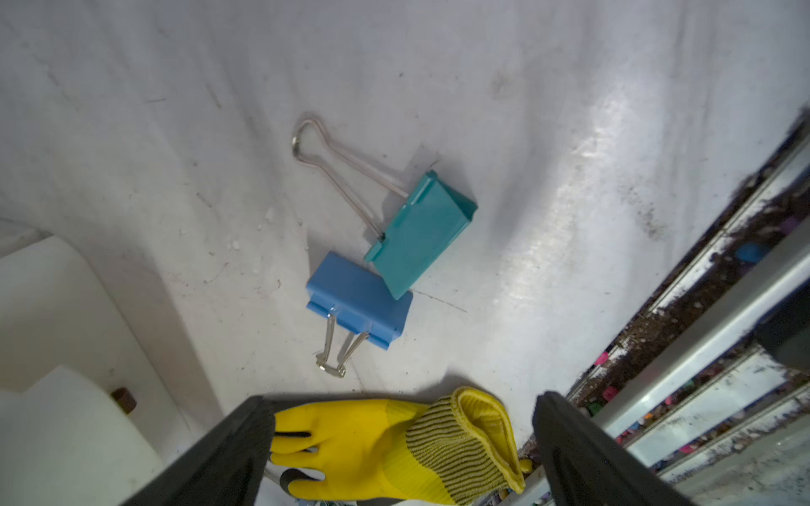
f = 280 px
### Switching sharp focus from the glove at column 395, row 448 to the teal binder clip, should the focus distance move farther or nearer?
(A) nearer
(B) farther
A

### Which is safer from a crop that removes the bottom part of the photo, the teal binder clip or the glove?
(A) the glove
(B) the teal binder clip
B

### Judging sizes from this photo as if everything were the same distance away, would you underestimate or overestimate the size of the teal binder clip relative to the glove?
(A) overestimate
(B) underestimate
A

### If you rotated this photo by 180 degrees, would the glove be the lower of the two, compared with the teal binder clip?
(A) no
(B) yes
A

